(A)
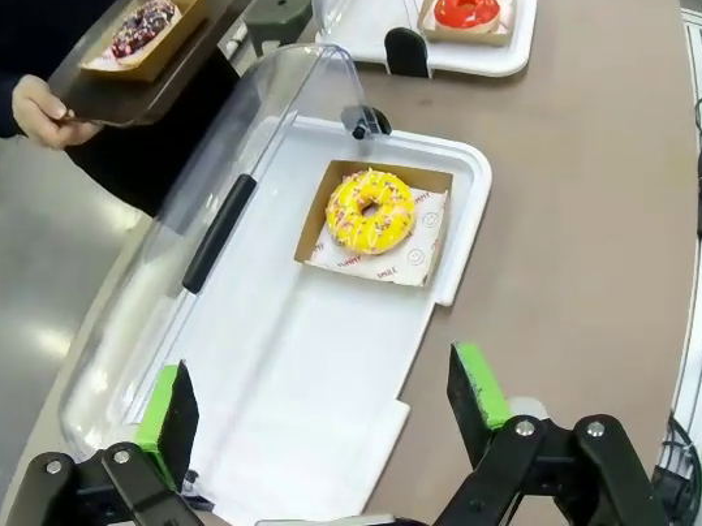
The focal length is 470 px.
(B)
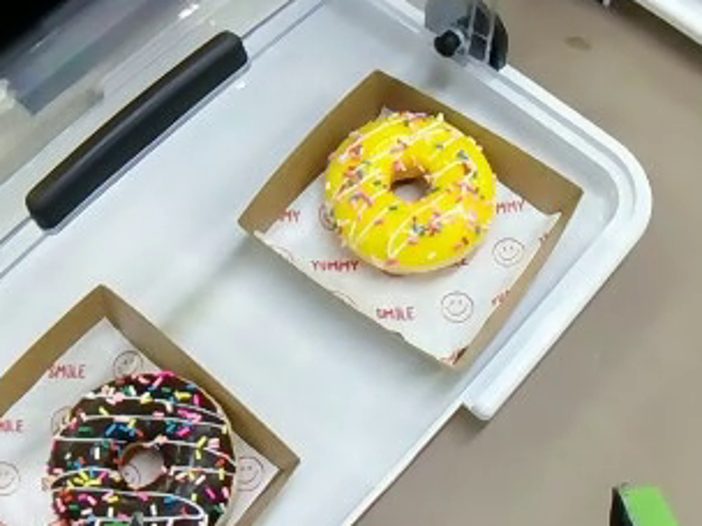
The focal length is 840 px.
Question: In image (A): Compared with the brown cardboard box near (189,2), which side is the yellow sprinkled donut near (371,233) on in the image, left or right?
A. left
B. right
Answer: B

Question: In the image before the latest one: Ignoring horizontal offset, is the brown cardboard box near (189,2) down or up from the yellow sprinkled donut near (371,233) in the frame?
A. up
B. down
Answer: A

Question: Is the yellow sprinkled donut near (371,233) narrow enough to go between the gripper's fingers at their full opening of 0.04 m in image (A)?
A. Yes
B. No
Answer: B

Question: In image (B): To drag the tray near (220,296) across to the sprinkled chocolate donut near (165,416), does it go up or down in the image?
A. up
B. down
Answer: B

